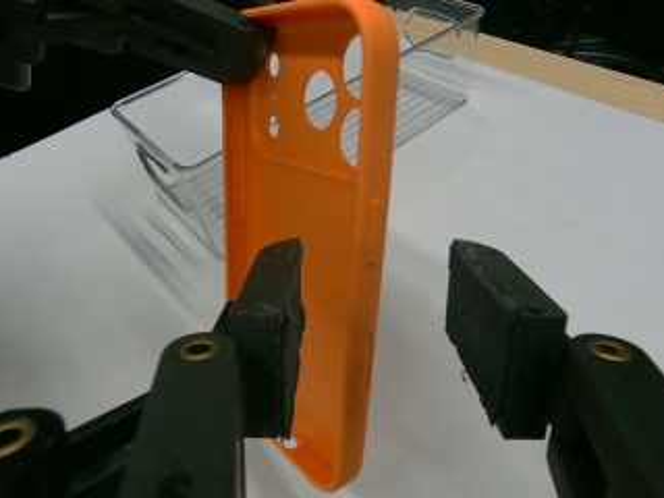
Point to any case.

(314, 227)

